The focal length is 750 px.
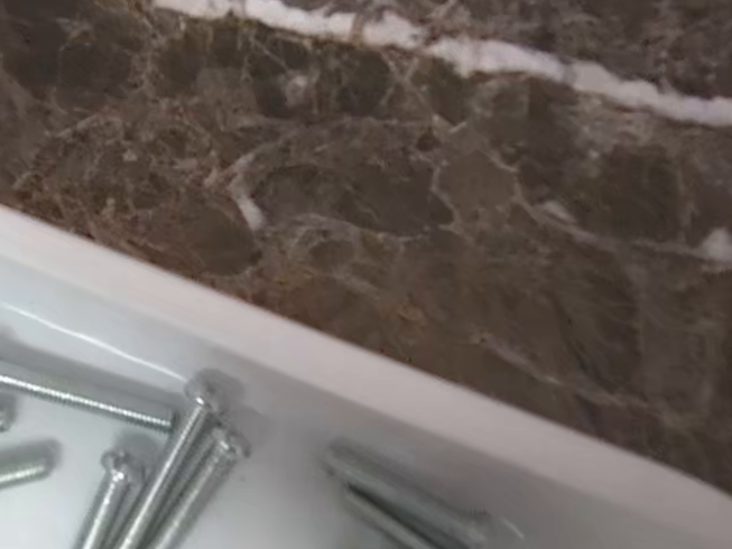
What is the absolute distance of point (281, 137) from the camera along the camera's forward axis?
160 millimetres

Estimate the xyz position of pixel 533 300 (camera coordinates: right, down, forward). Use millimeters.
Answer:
(31, 5, 165)

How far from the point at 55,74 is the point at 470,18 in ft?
0.293

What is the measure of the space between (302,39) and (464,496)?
3.66 inches

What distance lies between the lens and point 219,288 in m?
0.156

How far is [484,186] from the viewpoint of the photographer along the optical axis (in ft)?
0.542

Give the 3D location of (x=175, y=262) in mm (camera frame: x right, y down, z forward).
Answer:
(-41, -2, 155)

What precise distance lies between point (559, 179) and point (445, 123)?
0.082 feet

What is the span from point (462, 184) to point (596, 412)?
0.163 ft

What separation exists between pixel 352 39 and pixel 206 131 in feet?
0.118

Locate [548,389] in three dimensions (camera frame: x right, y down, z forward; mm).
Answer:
(34, 21, 164)

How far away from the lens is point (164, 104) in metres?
0.157

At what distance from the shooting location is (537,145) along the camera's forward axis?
167 millimetres

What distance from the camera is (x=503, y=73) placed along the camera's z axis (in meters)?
0.167

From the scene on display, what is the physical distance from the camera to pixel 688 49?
6.79 inches

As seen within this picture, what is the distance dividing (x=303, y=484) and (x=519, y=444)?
6.8cm

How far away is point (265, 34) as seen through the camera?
0.161 meters

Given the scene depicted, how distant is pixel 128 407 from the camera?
0.148 metres
